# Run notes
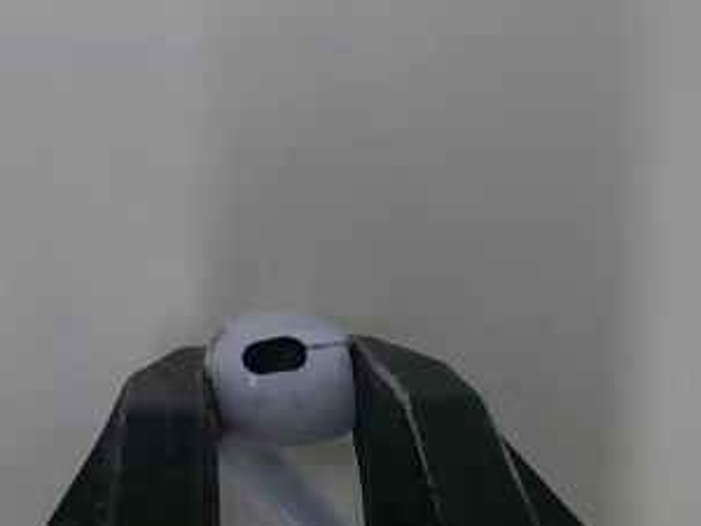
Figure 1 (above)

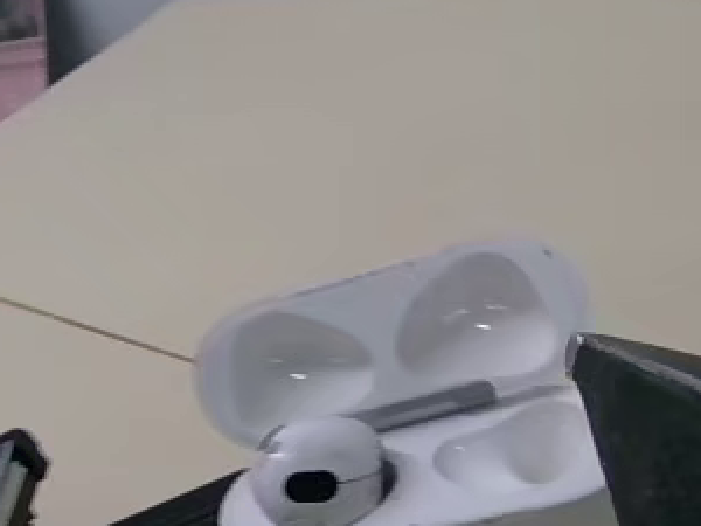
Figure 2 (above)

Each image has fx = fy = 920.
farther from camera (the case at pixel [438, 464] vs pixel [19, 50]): pixel [19, 50]
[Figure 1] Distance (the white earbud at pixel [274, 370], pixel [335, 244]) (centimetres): 1.7
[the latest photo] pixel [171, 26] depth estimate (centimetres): 79.0
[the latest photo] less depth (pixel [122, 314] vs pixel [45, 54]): pixel [122, 314]
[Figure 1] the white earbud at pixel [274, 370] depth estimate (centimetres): 9.2
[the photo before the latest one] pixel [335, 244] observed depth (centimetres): 10.2
